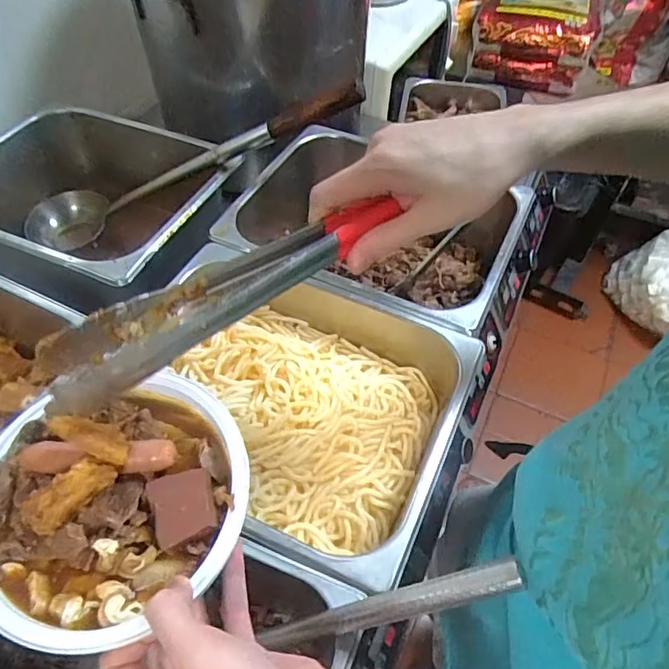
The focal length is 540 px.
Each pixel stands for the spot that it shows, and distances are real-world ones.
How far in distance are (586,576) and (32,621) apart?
30.3 centimetres

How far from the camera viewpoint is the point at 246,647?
268 millimetres

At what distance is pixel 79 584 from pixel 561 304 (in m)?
1.920

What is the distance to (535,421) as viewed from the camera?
166.1cm

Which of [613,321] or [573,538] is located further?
[613,321]

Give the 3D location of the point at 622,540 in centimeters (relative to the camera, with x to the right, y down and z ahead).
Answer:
(14.9, 10.7, 27.7)

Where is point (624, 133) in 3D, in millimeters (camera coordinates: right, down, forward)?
(190, -132, 352)

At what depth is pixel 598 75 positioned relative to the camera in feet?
6.422

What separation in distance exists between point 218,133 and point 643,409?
799 millimetres

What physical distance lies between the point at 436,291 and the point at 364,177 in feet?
1.302

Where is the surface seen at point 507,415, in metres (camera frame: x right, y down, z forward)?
(0.534, 0.249, 1.657)

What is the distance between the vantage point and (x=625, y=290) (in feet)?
6.192

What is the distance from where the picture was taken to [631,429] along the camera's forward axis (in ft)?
0.973

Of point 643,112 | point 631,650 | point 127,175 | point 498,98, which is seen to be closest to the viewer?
point 631,650

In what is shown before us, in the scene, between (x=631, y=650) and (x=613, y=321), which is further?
(x=613, y=321)

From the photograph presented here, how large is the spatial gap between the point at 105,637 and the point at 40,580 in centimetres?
5.8

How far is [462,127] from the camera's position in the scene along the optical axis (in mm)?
337

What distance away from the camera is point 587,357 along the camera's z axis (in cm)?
189.3

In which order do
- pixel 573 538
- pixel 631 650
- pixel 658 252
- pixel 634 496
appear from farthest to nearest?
pixel 658 252 > pixel 573 538 > pixel 634 496 > pixel 631 650

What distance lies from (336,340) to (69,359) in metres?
0.326

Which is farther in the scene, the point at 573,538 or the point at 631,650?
the point at 573,538

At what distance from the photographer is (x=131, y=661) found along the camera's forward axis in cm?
29.0

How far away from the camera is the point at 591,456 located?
0.326 meters
